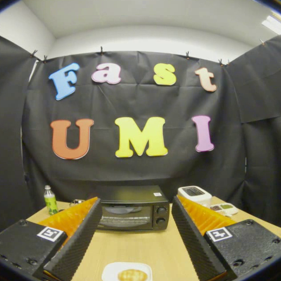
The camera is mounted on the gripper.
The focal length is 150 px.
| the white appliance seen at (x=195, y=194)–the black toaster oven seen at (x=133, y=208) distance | 30.1 cm |
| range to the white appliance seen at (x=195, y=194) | 59.5 cm |
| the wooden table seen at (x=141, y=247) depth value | 40.2 cm |
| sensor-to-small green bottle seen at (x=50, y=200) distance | 56.0 cm |
